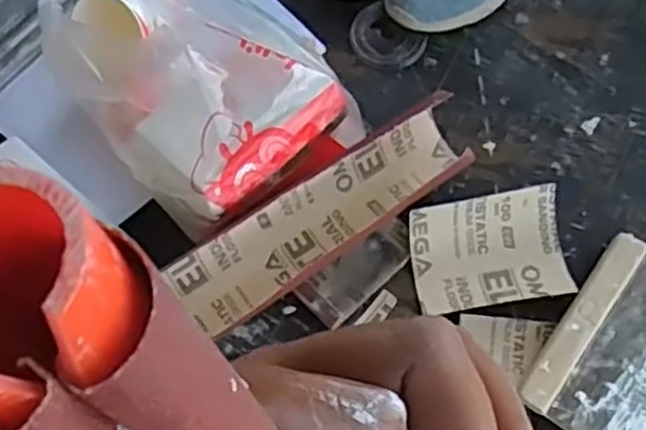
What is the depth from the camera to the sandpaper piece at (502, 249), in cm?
69.6
